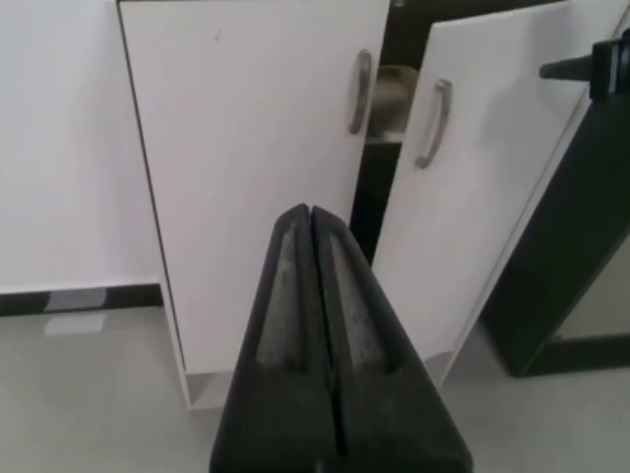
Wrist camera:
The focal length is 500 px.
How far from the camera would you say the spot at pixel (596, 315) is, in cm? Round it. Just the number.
109
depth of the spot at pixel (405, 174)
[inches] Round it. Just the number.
26
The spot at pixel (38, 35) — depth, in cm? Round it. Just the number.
68
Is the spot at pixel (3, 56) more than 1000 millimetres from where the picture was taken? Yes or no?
no
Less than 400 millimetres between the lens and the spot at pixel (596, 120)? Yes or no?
no
